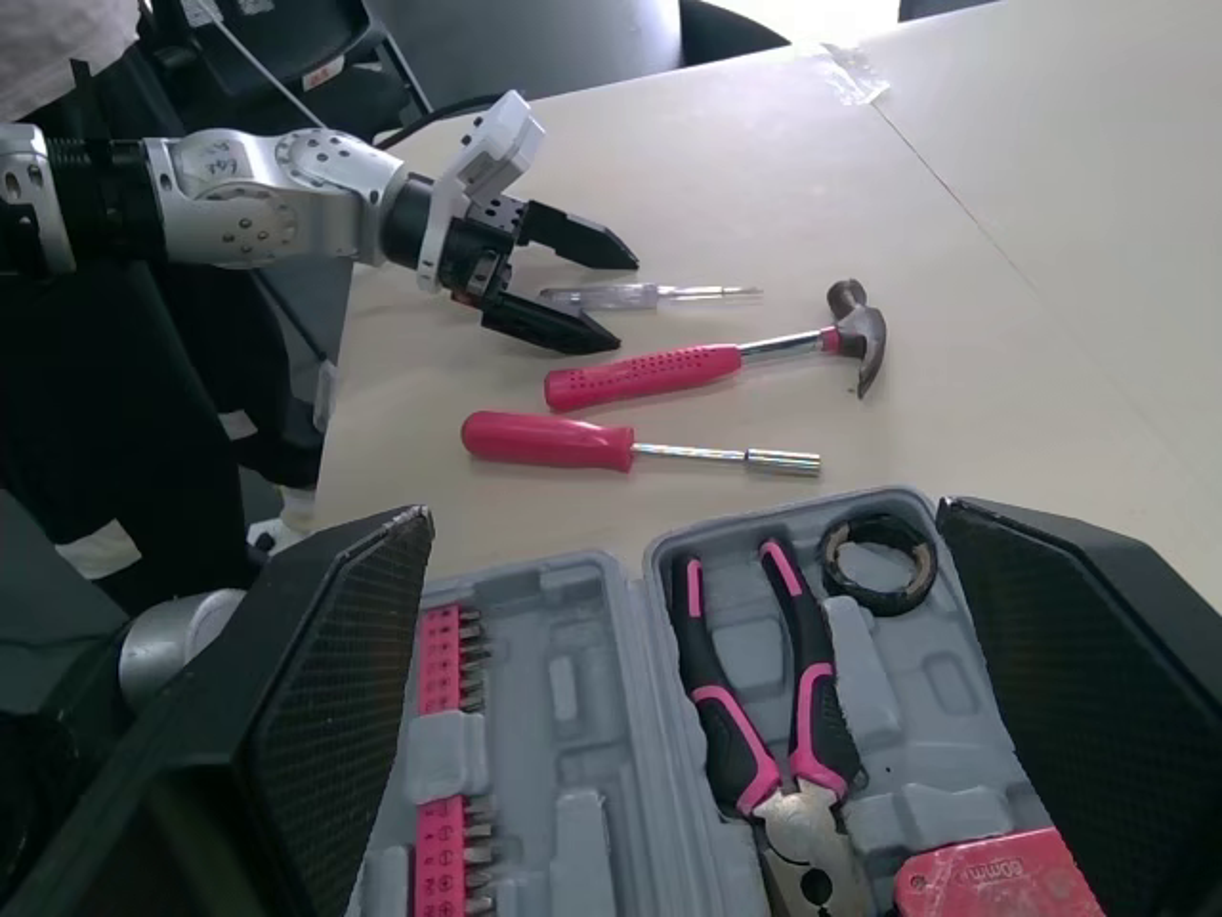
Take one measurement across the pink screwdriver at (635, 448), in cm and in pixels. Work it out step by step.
Physical size ~ 17.8 cm
Opposite edges: (462, 433), (819, 465)
Apparent size = sqrt((819 - 462)**2 + (465 - 433)**2) = 358 px
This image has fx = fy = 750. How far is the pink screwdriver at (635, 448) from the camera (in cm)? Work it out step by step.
Distance from the camera = focal length * physical size / apparent size = 750 * 17.8 / 358 = 37.3 cm
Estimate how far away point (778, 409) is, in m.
0.395
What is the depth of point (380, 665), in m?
0.081
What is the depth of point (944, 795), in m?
0.230
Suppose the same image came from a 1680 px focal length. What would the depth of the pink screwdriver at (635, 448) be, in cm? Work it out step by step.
Distance from the camera = focal length * physical size / apparent size = 1680 * 17.8 / 358 = 83.5 cm
